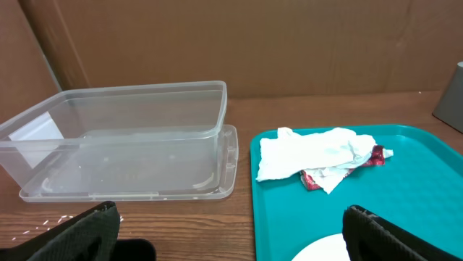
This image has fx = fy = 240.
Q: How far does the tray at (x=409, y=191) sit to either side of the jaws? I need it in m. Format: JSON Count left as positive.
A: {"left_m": -0.230}
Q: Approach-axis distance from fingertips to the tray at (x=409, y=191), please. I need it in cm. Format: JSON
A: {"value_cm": 16.8}
